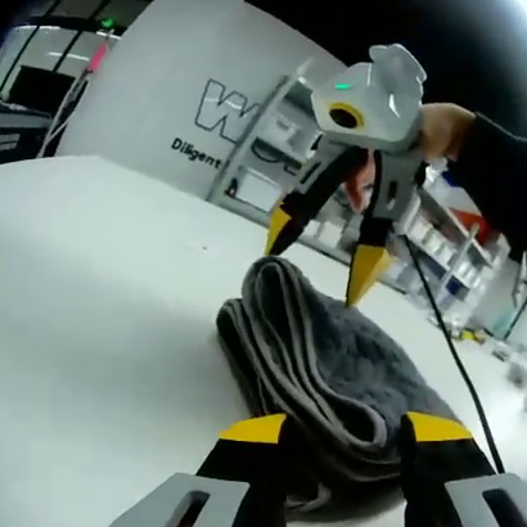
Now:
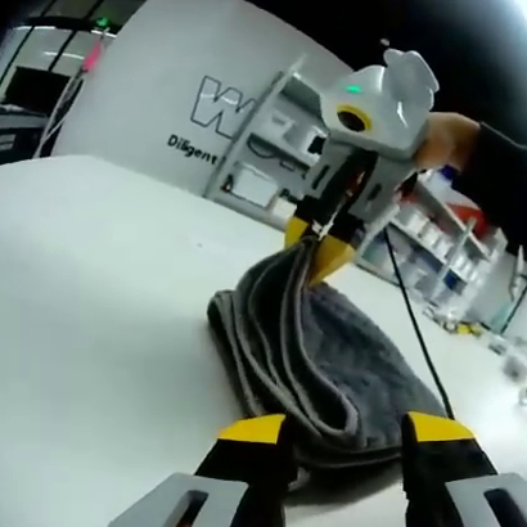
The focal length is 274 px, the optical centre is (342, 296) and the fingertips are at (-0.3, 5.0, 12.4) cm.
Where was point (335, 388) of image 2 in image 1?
[355, 403]
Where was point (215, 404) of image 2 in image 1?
[226, 413]
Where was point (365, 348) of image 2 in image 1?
[380, 358]
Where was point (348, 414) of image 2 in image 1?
[375, 425]
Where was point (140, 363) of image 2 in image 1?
[149, 368]
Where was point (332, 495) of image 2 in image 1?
[355, 510]
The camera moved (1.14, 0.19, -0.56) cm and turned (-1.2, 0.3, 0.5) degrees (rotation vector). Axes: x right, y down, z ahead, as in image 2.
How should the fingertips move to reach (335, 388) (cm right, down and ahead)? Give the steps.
Same point in image 1: (355, 403)
Lens distortion: too large to triangulate
Depth by eye: about 15.2 cm
Right of the camera: about -0.4 cm
Down from the camera: about 5.3 cm
Offset = (right, down, depth) - fingertips = (-0.4, 5.3, 15.2) - (-0.3, 5.0, 12.4) = (-0.1, 0.3, 2.8) cm
Would the fingertips close on that exact spot? no
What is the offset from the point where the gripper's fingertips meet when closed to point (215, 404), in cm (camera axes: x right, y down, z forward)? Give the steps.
Same point in image 1: (226, 413)
Lens distortion: too large to triangulate
Depth by eye: about 15.0 cm
Right of the camera: about -8.1 cm
Down from the camera: about 6.8 cm
Offset = (right, down, depth) - fingertips = (-8.1, 6.8, 15.0) - (-0.3, 5.0, 12.4) = (-7.8, 1.8, 2.6) cm
Would the fingertips close on that exact spot? no
